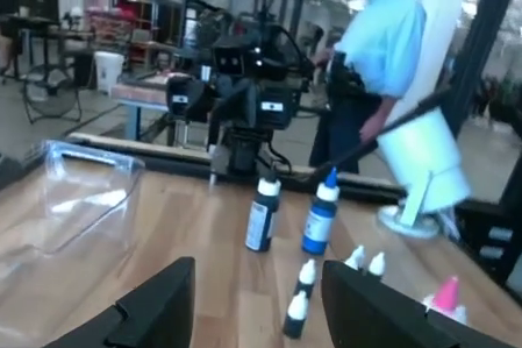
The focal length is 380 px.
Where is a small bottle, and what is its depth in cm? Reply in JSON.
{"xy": [297, 310], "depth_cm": 35.9}
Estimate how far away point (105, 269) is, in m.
0.43
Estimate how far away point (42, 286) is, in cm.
38.2
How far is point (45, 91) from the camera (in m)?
4.61
